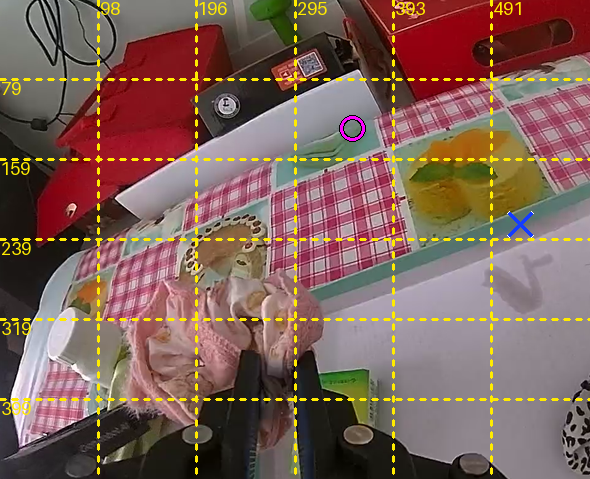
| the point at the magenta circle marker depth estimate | 0.38 m |
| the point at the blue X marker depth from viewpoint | 0.21 m |
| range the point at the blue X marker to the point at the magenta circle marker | 0.21 m |
